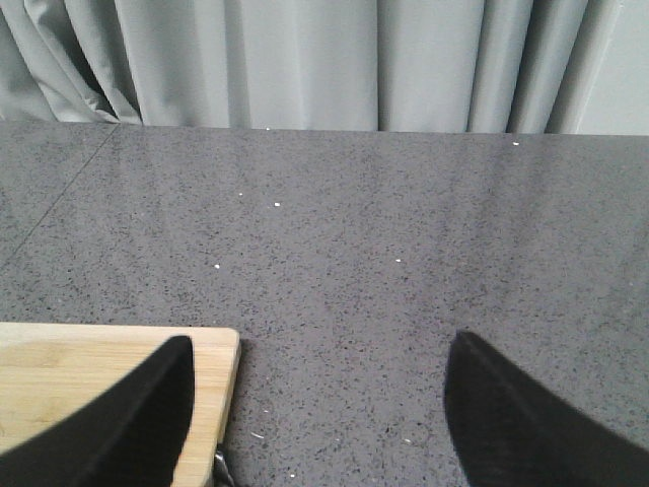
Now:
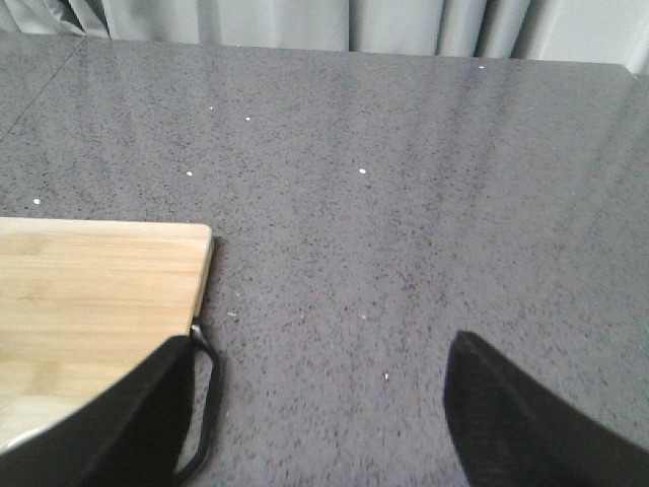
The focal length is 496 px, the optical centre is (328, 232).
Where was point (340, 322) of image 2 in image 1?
[381, 446]
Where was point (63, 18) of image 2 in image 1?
[98, 107]
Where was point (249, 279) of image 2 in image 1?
[279, 392]
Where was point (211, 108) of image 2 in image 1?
[240, 194]
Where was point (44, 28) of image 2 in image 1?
[79, 117]
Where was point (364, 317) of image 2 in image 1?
[408, 441]
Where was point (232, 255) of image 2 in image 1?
[261, 361]
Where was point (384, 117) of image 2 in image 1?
[418, 199]
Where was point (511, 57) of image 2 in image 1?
[546, 132]
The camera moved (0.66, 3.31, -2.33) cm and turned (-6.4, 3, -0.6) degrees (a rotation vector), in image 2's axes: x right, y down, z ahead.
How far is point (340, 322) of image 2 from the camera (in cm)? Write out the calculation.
Match in image 1: (381, 446)
Lens distortion: small
With the camera's turn undone = (381, 446) rotated by (6.4, -3, 0.6) degrees = (351, 383)
Parallax in y = 383 - 322 = 61 px
Pixels from centre = 383 - 232 = 151 px
Depth = (focal length * move down - pixels from centre * move ahead) / parallax = (496 * 3.31 - 151 * (-2.33)) / 61 = (1641.76 - (-351.83)) / 61 = 1993.59 / 61 = 32.7 cm
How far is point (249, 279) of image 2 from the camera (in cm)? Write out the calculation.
Match in image 1: (279, 392)
Lens distortion: small
With the camera's turn undone = (279, 392) rotated by (6.4, -3, 0.6) degrees = (253, 333)
Parallax in y = 333 - 279 = 54 px
Pixels from centre = 333 - 232 = 101 px
Depth = (focal length * move down - pixels from centre * move ahead) / parallax = (496 * 3.31 - 101 * (-2.33)) / 54 = (1641.76 - (-235.33)) / 54 = 1877.09 / 54 = 34.8 cm
